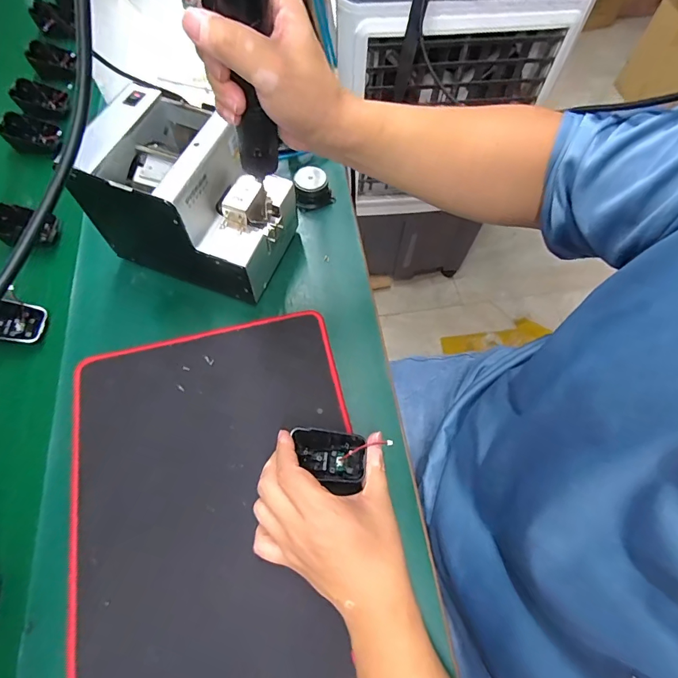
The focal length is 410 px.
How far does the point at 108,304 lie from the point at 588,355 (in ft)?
1.593

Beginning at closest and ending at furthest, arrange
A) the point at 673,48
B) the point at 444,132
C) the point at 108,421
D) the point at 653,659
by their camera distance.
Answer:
1. the point at 653,659
2. the point at 444,132
3. the point at 108,421
4. the point at 673,48

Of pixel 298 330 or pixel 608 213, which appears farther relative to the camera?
pixel 298 330

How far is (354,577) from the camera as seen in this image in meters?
0.315

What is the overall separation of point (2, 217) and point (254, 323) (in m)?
0.329

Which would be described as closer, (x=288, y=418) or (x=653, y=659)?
(x=653, y=659)

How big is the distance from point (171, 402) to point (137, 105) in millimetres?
293

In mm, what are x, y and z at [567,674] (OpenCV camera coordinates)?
(147, 215, 266)

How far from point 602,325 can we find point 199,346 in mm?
375

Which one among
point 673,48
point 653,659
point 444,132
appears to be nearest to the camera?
point 653,659

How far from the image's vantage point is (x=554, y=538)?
0.280 metres

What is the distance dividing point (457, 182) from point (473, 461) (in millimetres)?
284

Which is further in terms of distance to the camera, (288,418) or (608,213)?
(288,418)

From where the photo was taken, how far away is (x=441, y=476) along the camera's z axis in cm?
50.1

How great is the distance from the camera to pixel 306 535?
1.060ft

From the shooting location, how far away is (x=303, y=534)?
32.4 cm

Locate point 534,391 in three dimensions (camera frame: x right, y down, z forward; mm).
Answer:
(173, 47, 366)

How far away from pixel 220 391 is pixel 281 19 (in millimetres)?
323

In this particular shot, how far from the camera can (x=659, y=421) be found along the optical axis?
0.230m

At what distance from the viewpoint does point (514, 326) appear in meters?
1.284

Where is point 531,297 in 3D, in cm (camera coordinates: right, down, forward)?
(58.8, -12.7, 126.7)

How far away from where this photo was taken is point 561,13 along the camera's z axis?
649 mm

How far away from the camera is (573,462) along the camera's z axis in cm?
28.2
